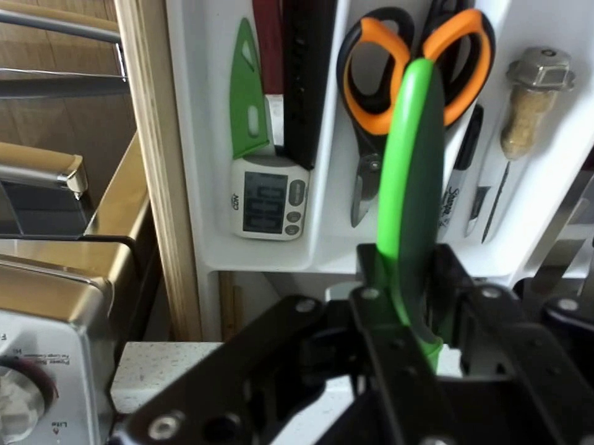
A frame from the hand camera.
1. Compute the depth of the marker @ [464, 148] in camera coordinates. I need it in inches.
That's 13.3 in.
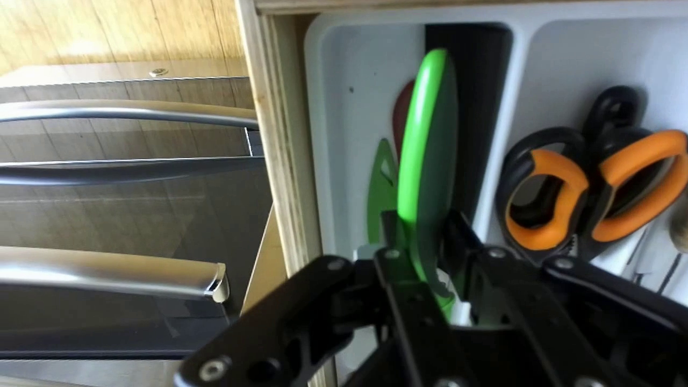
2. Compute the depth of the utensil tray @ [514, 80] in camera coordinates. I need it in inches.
That's 7.0 in.
